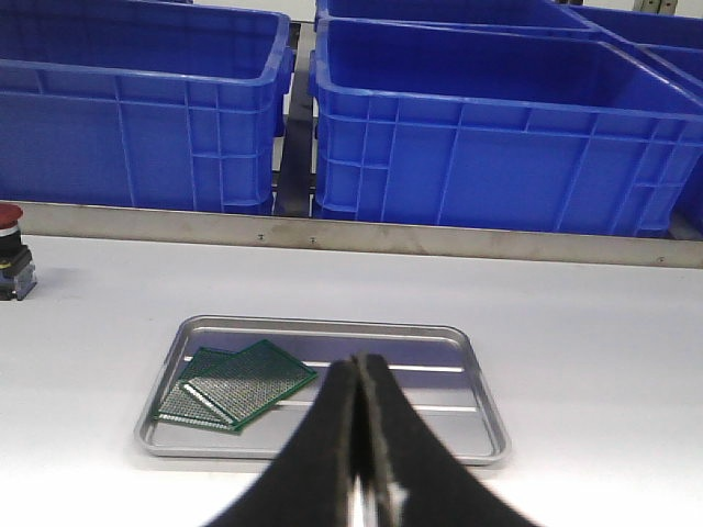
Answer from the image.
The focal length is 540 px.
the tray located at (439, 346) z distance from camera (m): 0.454
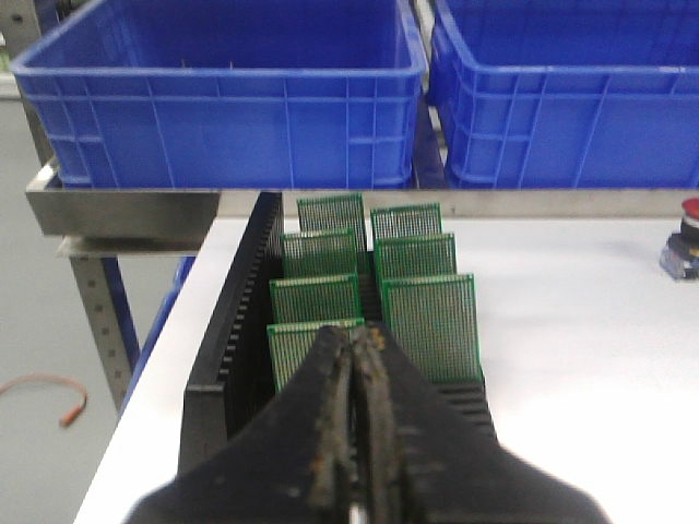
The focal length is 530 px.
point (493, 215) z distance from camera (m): 0.640
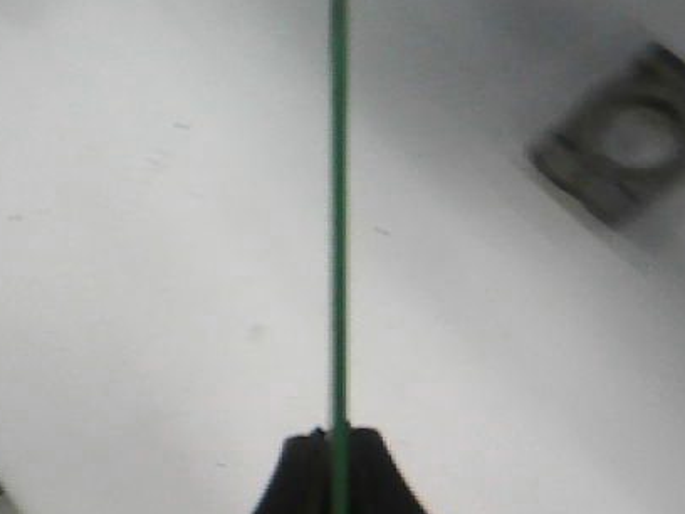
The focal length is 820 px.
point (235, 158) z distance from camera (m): 0.308
